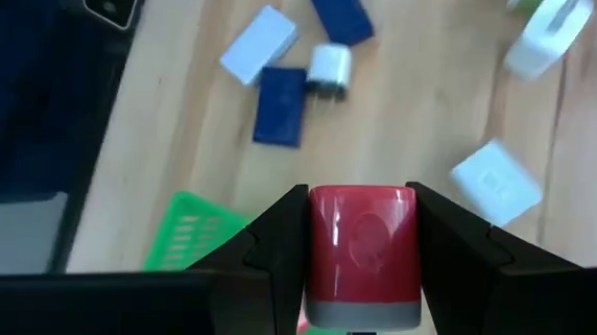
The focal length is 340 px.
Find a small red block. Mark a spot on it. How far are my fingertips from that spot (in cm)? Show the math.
Where the fingertips would meet: pixel (366, 202), depth ≈ 10.9 cm
Small red block: pixel (363, 243), depth ≈ 8.3 cm
Ahead = object depth - fingertip depth = 8.3 - 10.9 = -2.6 cm
Right of the fingertips ≈ -0.3 cm
Down from the fingertips ≈ 0.6 cm
Distance = √(ahead² + right² + down²) = √((-2.6)² + (-0.3)² + 0.6²) = 2.7 cm
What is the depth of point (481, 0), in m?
0.257
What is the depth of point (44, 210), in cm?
31.1
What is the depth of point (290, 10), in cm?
28.9
